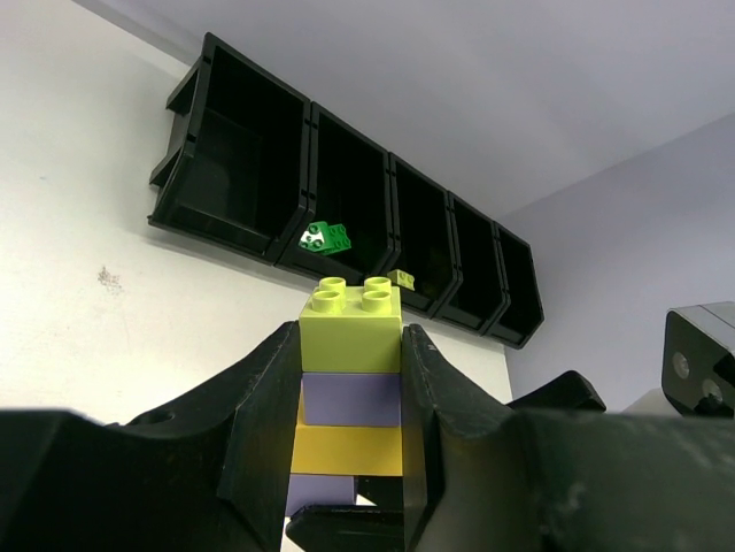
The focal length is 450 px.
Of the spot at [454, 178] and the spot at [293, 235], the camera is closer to the spot at [293, 235].
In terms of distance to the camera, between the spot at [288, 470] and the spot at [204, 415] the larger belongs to the spot at [288, 470].
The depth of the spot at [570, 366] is 72.1 cm.
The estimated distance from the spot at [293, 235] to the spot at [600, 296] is 53.6 cm.
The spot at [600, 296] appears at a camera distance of 71.5 cm.
